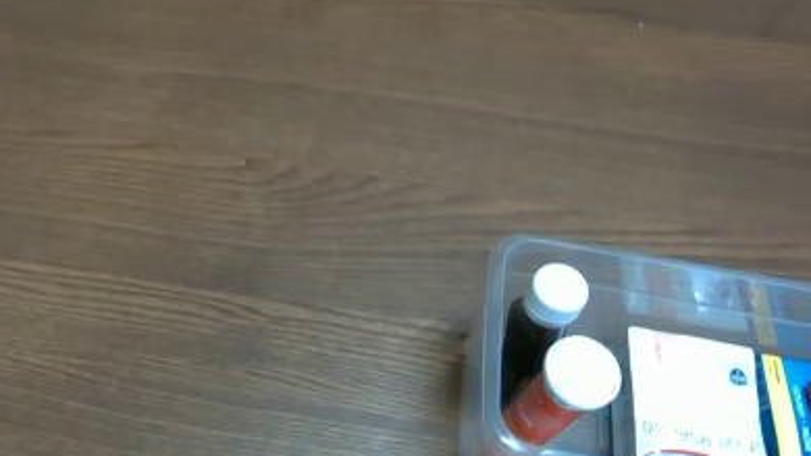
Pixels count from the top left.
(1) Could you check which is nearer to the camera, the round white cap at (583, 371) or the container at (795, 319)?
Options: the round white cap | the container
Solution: the round white cap
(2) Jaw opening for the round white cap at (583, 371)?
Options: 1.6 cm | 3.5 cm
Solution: 3.5 cm
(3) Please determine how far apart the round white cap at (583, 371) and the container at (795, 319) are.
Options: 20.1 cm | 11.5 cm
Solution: 20.1 cm
